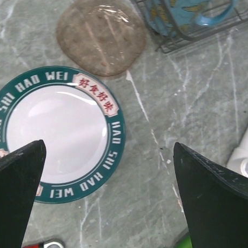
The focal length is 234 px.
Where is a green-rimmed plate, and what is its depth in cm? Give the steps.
Pixel: (54, 133)
Endpoints: (3, 87), (110, 176)
Span in the image = sqrt((110 - 3)**2 + (176 - 87)**2) = 139 px
Actual span ~ 20.1 cm
Distance from the camera = focal length * actual span / span in the image = 234 * 20.1 / 139 = 33.8 cm
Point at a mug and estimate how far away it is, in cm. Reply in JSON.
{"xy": [181, 7], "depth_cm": 33.3}
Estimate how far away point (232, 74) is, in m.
0.458
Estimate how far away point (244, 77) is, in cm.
46.3
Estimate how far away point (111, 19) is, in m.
0.423
